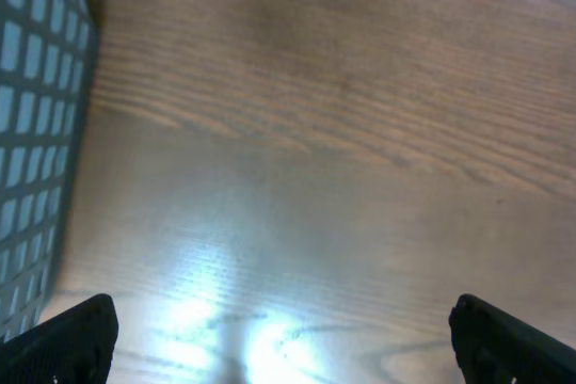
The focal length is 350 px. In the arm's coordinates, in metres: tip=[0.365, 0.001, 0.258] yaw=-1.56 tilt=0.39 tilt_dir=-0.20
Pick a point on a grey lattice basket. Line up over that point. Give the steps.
Grey lattice basket: pixel (16, 44)
Where the gripper would land: (257, 204)
Error right in the picture ~ -0.150 m
Error up in the picture ~ 0.114 m
Picture right, in the arm's axes = (cos(yaw), sin(yaw)) = (cos(-1.56), sin(-1.56)) = (0.011, -1.000)
Picture up, in the arm's axes = (-sin(yaw), cos(yaw)) = (1.000, 0.011)
Move = error right * picture right + error up * picture up = -0.150 * (0.011, -1.000) + 0.114 * (1.000, 0.011) = (0.112, 0.151) m
New position = tip + move = (0.365, 0.001) + (0.112, 0.151) = (0.477, 0.152) m
Length of the move = sqrt(0.112**2 + 0.151**2) = 0.188 m
Already lined up (within 0.02 m)? 0.188 >= 0.02, so no
